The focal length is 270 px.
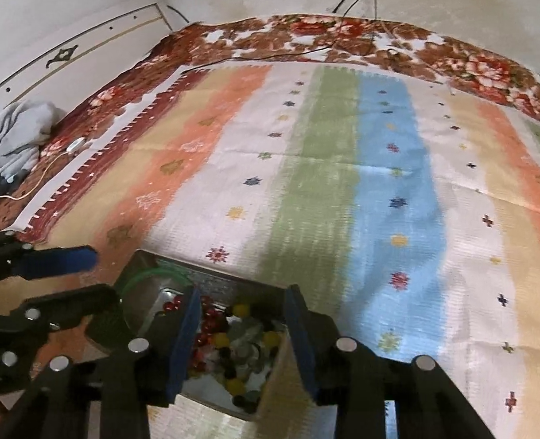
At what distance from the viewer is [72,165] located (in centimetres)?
44.0

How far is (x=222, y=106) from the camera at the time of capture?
51.9cm

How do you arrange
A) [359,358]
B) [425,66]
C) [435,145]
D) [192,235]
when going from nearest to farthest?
[359,358] < [192,235] < [435,145] < [425,66]

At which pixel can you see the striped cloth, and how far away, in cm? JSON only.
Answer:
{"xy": [332, 172], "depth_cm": 36.1}

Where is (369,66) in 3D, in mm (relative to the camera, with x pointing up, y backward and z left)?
(421, -631, -283)

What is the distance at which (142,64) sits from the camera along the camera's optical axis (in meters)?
0.82

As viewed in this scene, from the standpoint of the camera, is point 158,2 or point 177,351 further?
point 158,2

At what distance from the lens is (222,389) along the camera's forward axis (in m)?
0.19

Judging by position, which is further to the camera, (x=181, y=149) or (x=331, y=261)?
(x=181, y=149)

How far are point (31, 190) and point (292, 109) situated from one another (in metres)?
0.55

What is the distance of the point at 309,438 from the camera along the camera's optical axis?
0.528 feet

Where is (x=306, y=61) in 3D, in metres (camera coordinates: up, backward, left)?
(0.439, -0.664, -0.110)

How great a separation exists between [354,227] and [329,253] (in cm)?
4.6

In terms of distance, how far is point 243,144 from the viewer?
0.42 metres

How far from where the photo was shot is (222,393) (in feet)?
0.62

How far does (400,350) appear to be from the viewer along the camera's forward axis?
7.90 inches

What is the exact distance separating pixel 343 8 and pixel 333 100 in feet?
2.24

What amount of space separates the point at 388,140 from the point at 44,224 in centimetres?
57.8
